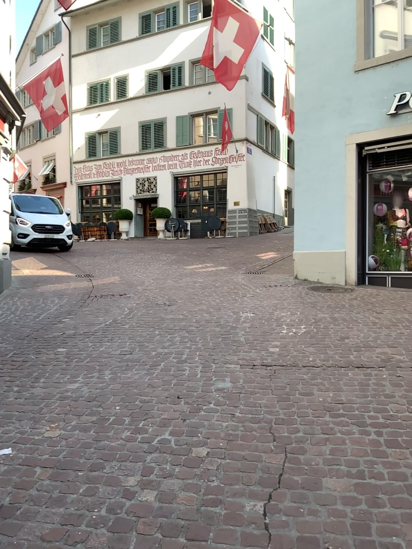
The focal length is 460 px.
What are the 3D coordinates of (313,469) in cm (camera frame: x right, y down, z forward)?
(54, 99, 231)

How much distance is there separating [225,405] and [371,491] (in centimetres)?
116

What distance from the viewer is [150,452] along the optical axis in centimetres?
253

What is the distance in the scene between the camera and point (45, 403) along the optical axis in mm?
3252

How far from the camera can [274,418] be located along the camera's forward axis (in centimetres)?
287

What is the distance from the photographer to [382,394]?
123 inches

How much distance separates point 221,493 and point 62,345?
299 cm

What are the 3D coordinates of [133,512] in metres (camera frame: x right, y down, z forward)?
(-0.33, 1.07, 2.05)

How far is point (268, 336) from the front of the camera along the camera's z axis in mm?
4648

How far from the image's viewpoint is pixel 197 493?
216cm

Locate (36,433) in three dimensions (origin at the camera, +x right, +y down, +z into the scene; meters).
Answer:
(-1.05, 0.99, 2.81)

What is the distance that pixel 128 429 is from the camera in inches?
111

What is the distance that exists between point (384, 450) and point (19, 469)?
1949 millimetres

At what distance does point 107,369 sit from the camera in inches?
154

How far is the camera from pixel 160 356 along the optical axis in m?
4.22

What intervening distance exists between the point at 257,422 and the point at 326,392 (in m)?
0.65
